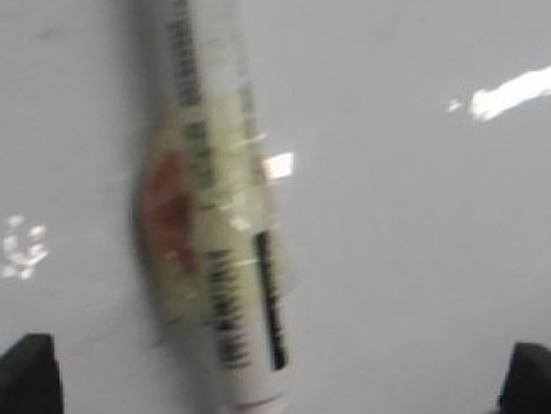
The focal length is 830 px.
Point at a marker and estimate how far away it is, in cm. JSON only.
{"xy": [195, 11], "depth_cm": 17.3}
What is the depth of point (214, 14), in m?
0.17
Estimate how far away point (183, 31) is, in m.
0.17
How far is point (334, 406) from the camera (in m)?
0.21
